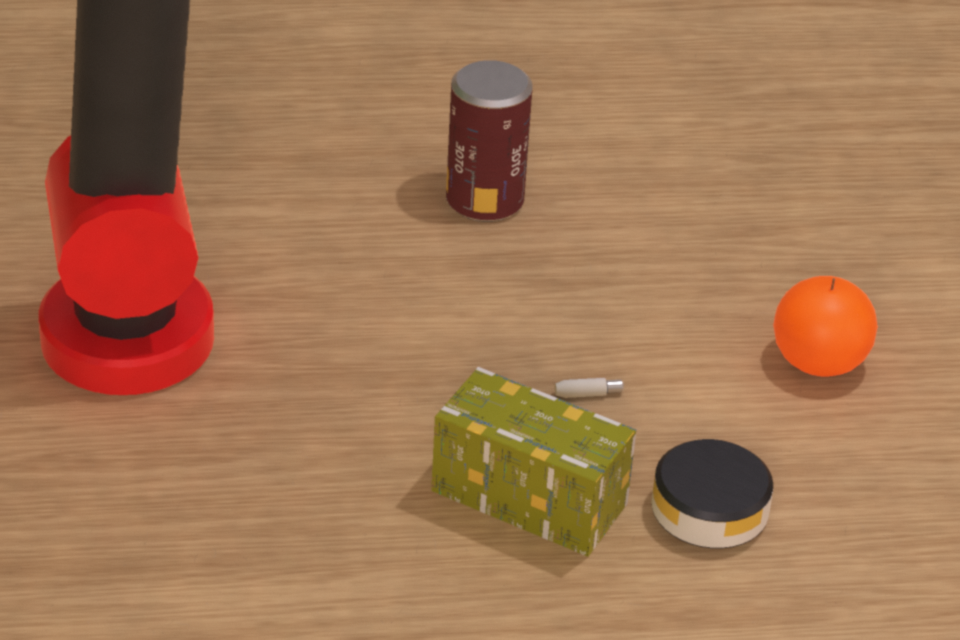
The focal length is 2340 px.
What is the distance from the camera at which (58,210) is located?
169.9 cm

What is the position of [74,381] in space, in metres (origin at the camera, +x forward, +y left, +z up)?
(1.758, 0.305, -0.046)

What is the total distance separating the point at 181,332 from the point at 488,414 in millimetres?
264

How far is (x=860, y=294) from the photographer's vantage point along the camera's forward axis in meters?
1.789

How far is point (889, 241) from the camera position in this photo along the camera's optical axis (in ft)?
6.409

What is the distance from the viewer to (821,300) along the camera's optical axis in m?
1.775

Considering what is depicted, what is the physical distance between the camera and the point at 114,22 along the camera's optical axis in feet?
5.201

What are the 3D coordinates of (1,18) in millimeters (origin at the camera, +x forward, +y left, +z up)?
(2151, 440, 277)

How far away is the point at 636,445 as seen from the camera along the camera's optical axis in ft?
5.725

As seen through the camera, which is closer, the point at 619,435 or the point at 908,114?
the point at 619,435

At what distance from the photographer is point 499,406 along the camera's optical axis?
1.660m

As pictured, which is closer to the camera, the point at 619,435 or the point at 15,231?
the point at 619,435

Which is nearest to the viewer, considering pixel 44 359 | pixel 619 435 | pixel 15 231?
pixel 619 435

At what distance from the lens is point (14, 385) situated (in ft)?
5.786

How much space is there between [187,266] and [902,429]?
0.551 meters

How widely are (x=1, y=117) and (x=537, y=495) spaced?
66.9cm

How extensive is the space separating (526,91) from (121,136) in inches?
15.05

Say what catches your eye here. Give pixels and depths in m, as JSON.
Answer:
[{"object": "plug", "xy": [588, 387], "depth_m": 1.775}, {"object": "box", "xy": [532, 460], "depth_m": 1.625}]
